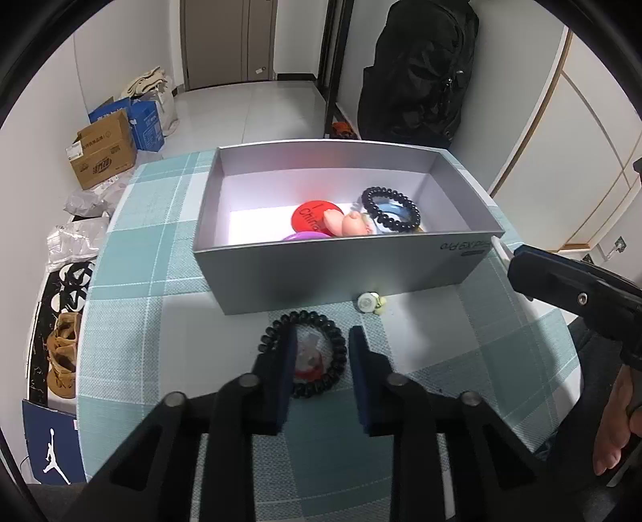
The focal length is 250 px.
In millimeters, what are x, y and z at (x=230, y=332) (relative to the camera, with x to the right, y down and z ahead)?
(-56, 36, 142)

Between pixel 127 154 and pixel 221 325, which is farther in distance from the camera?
pixel 127 154

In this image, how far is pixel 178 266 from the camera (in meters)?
0.16

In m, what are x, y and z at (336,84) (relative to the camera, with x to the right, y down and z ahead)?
(0.061, -0.755, 0.774)

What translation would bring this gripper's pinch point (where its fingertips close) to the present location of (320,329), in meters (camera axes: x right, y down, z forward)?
(0.000, -0.001, 0.017)

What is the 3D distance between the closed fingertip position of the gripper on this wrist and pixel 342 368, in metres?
0.02

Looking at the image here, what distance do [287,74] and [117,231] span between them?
2396 millimetres

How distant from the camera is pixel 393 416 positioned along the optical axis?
65 millimetres

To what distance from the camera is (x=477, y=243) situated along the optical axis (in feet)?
0.44

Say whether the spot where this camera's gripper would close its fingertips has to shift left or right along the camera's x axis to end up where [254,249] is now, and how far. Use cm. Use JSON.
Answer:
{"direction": "left", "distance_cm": 2.8}

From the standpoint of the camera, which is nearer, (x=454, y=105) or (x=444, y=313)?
(x=444, y=313)

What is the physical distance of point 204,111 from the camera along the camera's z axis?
4.203 ft

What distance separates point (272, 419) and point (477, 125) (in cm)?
57.5

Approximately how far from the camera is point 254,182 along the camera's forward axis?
17.9 cm

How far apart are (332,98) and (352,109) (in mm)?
226

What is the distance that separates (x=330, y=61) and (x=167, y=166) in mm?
1920

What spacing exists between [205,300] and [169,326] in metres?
0.03

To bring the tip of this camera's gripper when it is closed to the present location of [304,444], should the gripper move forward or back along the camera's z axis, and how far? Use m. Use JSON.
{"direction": "back", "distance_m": 0.021}

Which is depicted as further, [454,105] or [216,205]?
[454,105]

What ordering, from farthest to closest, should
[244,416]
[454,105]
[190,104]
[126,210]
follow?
1. [190,104]
2. [454,105]
3. [126,210]
4. [244,416]

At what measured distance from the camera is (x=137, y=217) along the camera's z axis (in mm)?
183

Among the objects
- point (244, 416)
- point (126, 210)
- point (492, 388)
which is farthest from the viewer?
point (126, 210)

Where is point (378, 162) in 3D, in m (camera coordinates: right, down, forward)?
(0.047, -0.091, 0.185)

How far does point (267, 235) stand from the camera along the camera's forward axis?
0.612ft

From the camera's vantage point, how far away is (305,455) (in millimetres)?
106

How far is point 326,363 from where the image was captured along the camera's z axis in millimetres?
137

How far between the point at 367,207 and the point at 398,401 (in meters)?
0.15
